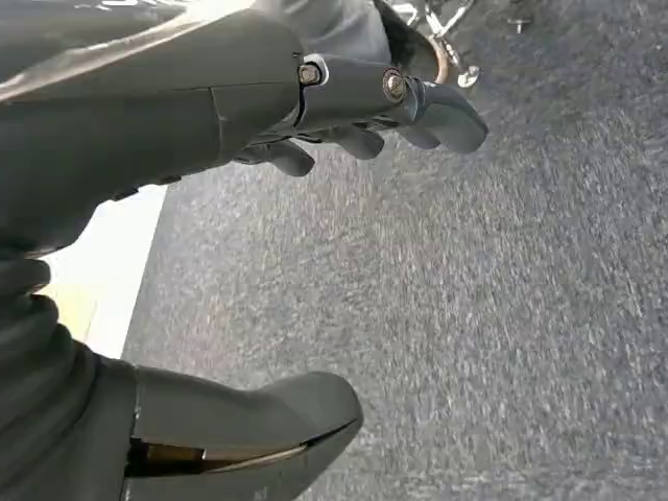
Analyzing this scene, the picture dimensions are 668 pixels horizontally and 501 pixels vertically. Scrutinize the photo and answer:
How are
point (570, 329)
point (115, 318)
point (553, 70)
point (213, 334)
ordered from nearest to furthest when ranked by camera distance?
point (570, 329)
point (553, 70)
point (213, 334)
point (115, 318)

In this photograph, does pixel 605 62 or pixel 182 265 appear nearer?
pixel 605 62

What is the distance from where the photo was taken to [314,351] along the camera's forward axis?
0.893 metres

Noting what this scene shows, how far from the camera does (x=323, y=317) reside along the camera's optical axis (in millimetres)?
913

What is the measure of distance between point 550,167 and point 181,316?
1.072 m

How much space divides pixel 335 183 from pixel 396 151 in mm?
174

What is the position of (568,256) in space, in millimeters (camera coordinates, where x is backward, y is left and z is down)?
(-611, -330, 8)

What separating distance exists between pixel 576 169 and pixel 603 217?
9.2 cm

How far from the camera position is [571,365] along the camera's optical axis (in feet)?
1.826

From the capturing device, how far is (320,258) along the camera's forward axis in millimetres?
984

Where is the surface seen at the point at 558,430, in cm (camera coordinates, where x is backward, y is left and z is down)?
(-53.9, -28.1, 22.5)

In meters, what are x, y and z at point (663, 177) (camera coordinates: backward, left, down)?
(-0.563, -0.435, -0.096)

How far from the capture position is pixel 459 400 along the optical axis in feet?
2.106

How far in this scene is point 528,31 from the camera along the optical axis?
0.810 metres

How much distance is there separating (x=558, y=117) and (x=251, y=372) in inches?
31.39

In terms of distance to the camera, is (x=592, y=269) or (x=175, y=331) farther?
(x=175, y=331)

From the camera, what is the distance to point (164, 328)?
1.375 metres

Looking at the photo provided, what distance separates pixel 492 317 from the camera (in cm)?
65.5

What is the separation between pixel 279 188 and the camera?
3.987ft

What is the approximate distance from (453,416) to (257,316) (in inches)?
22.40

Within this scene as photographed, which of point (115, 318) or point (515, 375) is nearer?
point (515, 375)

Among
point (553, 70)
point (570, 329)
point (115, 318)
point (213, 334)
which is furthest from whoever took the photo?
point (115, 318)

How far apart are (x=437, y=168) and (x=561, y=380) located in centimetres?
43.8
